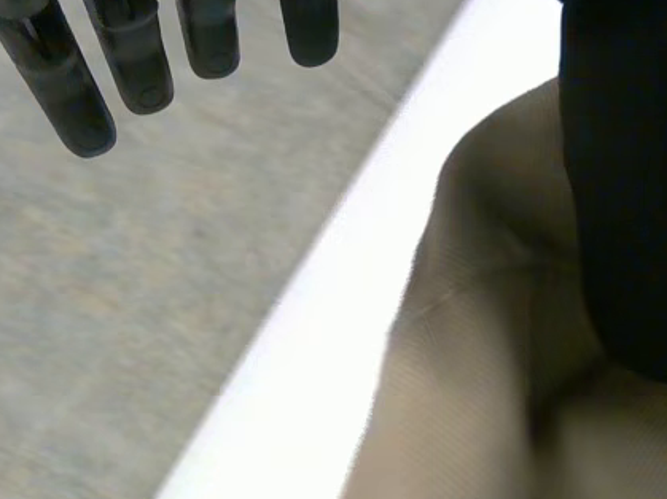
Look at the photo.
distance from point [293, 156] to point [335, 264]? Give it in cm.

11.5 cm

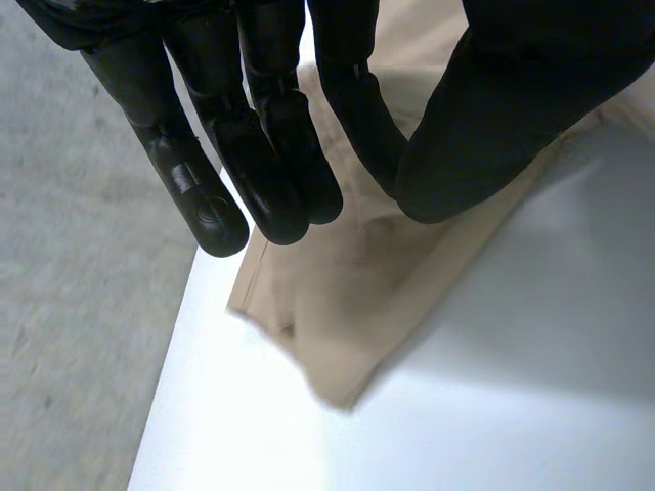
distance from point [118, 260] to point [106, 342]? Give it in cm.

9.2 cm

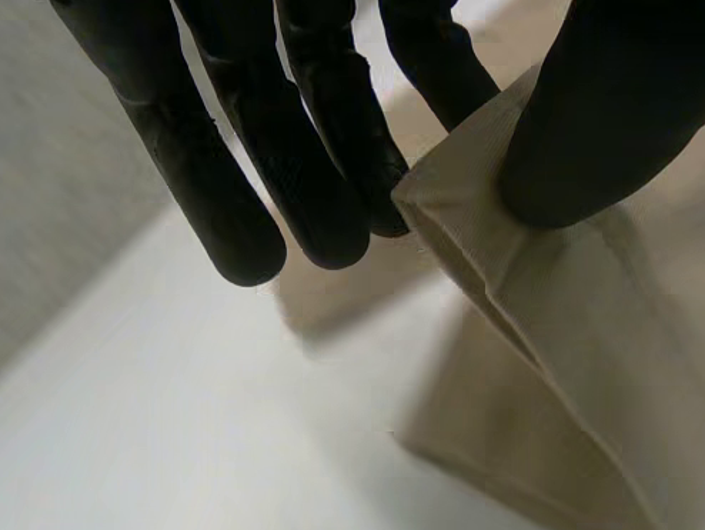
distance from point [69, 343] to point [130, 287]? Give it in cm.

9.4 cm

